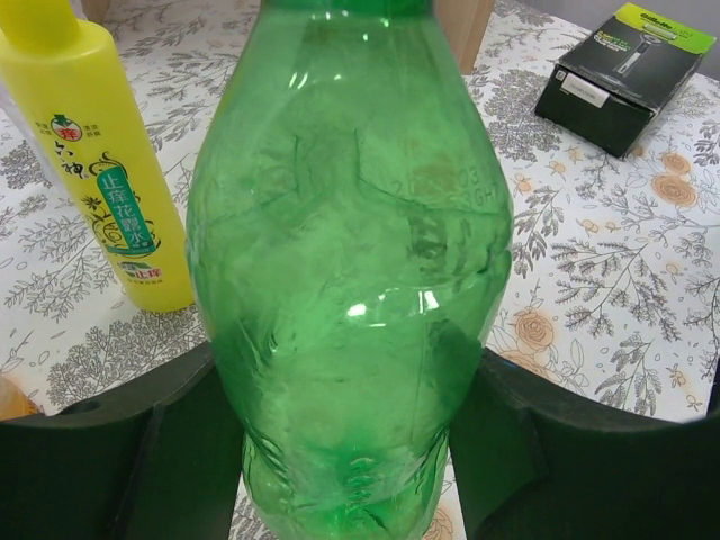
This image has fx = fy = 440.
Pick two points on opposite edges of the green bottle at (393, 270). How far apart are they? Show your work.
Real size ≈ 5.7 cm
Edges: (191, 270), (509, 270)
Size in pixels = 509 - 191 = 318 px
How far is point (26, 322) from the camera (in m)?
0.271
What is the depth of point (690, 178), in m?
0.404
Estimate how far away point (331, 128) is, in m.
0.064
